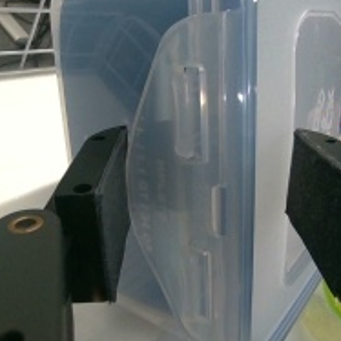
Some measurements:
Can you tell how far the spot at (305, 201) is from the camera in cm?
About 10.6 cm.
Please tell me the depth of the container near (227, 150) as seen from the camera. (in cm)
It's roughly 11.1 cm from the lens.
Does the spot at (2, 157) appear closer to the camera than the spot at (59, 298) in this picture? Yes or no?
No
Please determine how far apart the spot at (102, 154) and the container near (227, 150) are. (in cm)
About 3.4 cm apart.
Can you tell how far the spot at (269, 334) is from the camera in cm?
Depth: 16.6 cm.
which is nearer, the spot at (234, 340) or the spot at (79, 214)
Closer: the spot at (79, 214)
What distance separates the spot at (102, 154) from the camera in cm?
About 10.1 cm.
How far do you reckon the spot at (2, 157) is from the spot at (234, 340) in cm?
That's roughly 35.6 cm.
